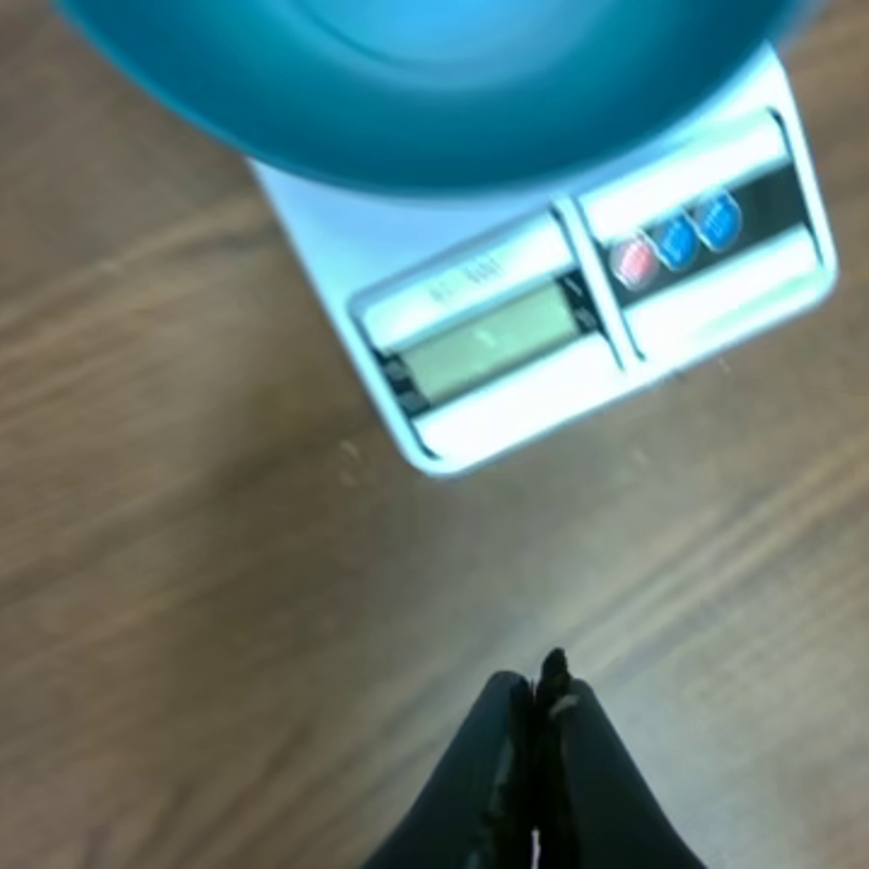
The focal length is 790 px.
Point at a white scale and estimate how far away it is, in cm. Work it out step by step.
Pixel: (522, 300)
Edges: (334, 324), (819, 195)
Apparent span = √((819 − 334)² + (324 − 195)²) = 502 px
Actual span ≈ 15.4 cm
Depth = focal length × actual span / apparent span = 790 × 15.4 / 502 = 24.2 cm
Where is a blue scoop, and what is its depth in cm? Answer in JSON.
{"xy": [382, 95], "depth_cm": 19.7}
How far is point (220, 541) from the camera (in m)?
0.257
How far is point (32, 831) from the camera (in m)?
0.267
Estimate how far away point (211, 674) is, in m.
0.265
